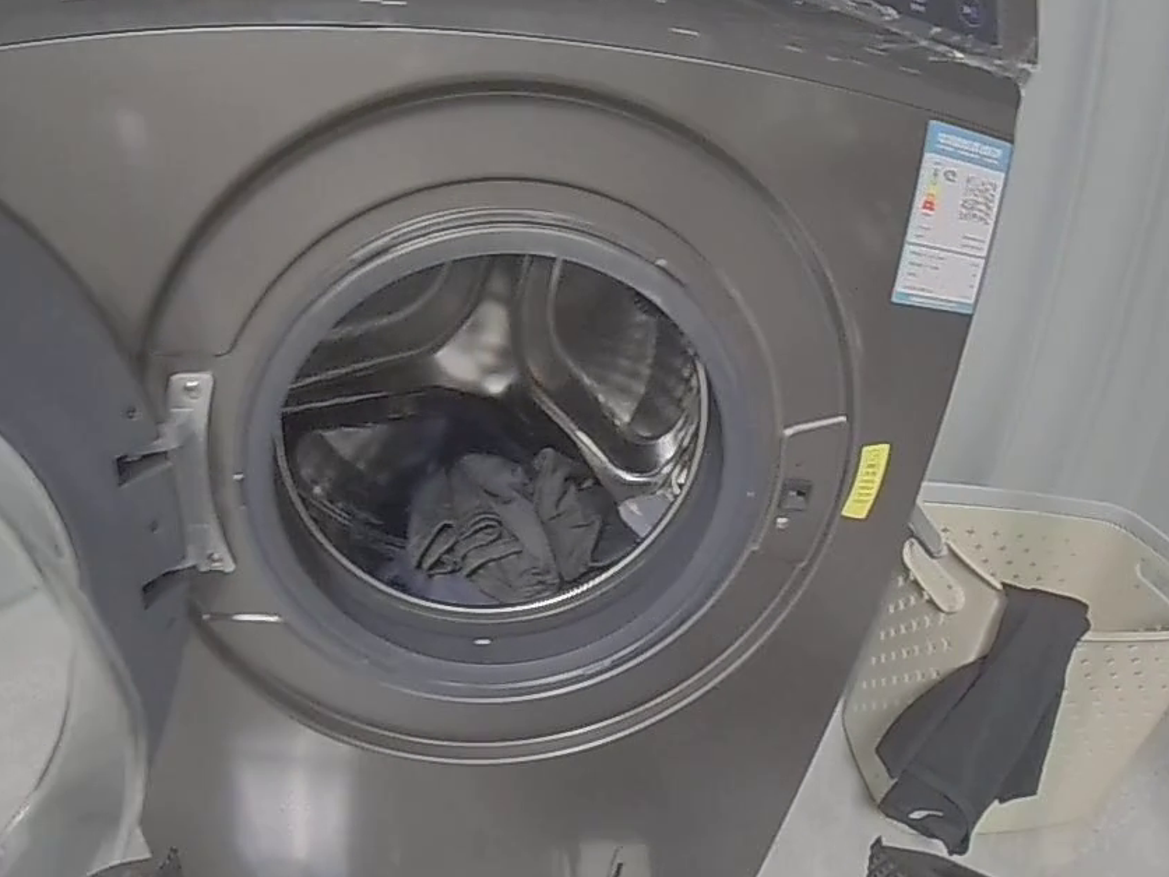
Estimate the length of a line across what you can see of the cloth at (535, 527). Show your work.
True size ≈ 17.9 cm
Opposite edges: (408, 527), (612, 527)
Apparent size = 612 - 408 = 204 px
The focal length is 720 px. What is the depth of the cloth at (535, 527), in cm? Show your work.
Depth = focal length × true size / apparent size = 720 × 17.9 / 204 = 63.2 cm
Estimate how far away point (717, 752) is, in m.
0.571
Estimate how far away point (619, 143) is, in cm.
35.3
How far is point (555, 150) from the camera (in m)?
0.354
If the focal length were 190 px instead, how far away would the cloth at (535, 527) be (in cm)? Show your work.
Depth = focal length × true size / apparent size = 190 × 17.9 / 204 = 16.7 cm
